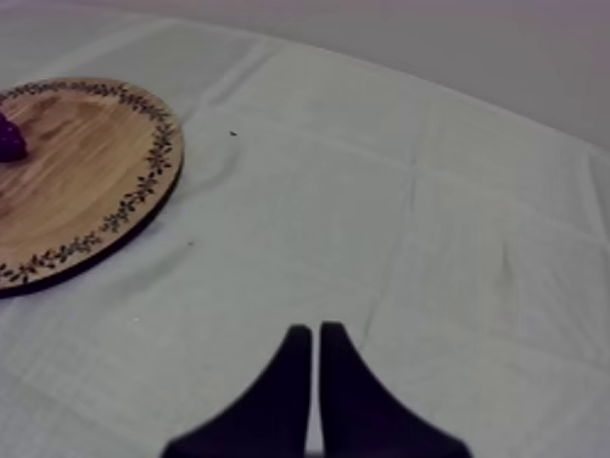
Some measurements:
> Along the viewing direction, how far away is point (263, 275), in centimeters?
32.5 centimeters
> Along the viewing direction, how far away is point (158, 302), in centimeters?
29.3 centimeters
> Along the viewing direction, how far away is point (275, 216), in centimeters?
36.6 centimeters
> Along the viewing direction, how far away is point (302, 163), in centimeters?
41.7 centimeters
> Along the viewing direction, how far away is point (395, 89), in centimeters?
54.4 centimeters
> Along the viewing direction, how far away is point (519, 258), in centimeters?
38.1 centimeters
